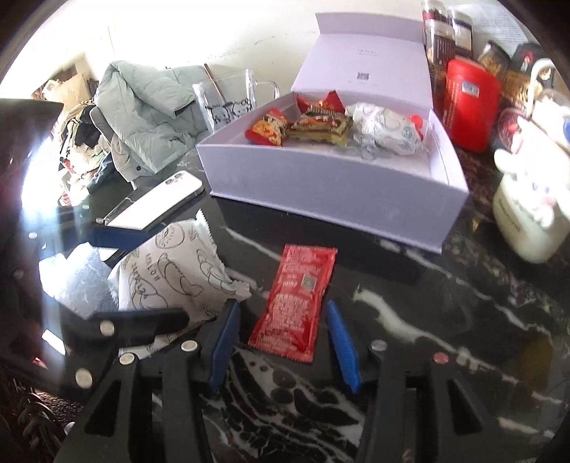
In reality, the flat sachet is 0.034 m wide.
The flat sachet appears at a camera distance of 0.130 m.
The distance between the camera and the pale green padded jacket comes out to 0.552 m.
